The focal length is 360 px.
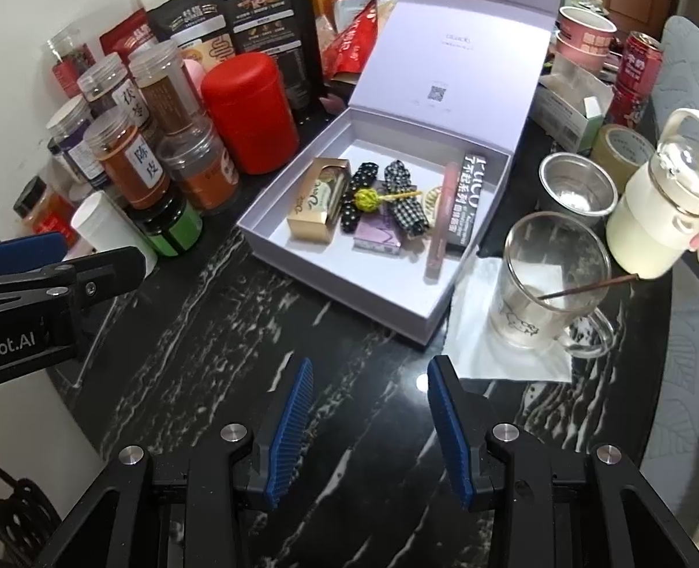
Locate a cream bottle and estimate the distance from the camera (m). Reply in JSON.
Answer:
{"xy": [665, 210], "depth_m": 0.224}

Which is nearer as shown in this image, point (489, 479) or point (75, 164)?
point (489, 479)

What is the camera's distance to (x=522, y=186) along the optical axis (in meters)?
0.396

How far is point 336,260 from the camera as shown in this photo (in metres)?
0.382

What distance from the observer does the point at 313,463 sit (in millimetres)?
290

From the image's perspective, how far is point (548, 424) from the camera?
26.7 centimetres

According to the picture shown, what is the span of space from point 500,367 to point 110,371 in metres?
0.445

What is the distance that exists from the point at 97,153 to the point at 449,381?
1.287ft

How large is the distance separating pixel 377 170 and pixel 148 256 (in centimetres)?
31.8

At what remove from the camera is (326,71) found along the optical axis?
0.474 m

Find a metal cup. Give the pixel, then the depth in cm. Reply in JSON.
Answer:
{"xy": [575, 187], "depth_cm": 36.2}

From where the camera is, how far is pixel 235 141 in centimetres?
41.8

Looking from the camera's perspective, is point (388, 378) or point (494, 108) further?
point (494, 108)

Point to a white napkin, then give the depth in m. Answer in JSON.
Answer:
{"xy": [498, 349], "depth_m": 0.308}

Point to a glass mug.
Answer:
(550, 286)

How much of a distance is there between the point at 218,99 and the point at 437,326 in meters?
0.355

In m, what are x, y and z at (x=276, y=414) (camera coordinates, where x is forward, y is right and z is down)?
(0.088, -0.019, 0.034)

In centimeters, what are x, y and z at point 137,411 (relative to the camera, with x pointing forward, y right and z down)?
(33.5, -24.2, 14.7)

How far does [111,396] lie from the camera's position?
34.9 centimetres

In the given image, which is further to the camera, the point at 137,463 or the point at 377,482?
the point at 377,482

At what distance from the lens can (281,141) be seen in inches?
17.41
